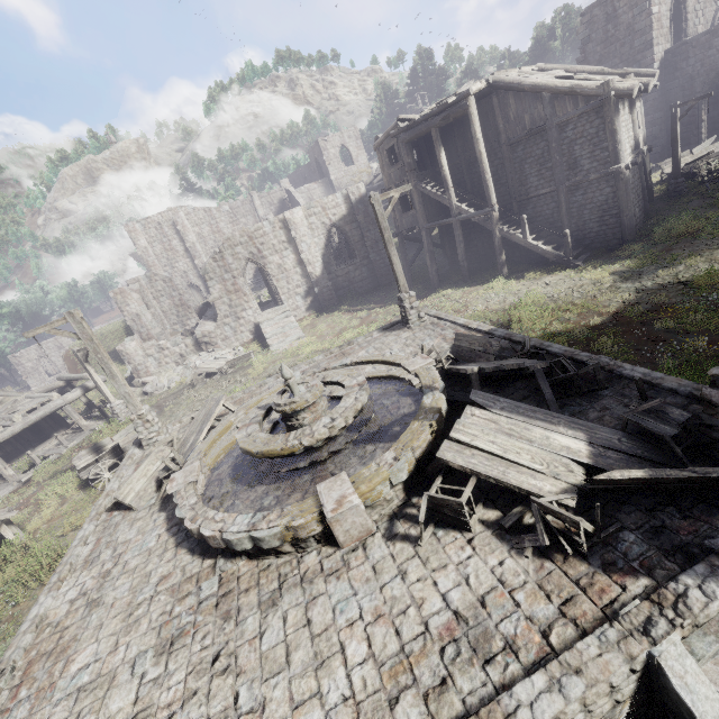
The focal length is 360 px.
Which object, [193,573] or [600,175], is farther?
[600,175]

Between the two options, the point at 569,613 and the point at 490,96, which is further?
the point at 490,96

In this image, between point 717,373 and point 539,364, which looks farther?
point 539,364

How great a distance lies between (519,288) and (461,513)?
15399 mm

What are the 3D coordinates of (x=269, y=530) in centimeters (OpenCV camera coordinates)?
(-136, 258, 542)

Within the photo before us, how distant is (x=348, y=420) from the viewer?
22.8 feet

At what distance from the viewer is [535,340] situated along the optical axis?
29.6 ft

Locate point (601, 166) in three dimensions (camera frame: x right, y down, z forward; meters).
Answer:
(11.23, -8.94, 16.67)

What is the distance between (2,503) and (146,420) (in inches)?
432

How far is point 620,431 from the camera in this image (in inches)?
205

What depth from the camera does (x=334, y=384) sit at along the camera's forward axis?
8.76m

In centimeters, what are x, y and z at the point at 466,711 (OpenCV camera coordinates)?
(100, 329, 335)

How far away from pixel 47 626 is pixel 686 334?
51.8 feet

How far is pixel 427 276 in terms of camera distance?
85.7ft

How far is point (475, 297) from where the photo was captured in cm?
1894

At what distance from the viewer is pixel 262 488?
6.78 metres

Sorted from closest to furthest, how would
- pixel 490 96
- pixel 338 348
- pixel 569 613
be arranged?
pixel 569 613
pixel 338 348
pixel 490 96

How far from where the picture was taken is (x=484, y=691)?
11.3ft

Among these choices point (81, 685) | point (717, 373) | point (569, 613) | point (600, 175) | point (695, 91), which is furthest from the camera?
point (695, 91)

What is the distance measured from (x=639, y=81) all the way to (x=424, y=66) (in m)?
62.4

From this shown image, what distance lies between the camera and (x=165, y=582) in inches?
244

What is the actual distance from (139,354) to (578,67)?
3152 cm

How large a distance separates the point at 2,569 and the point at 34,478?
9034 millimetres
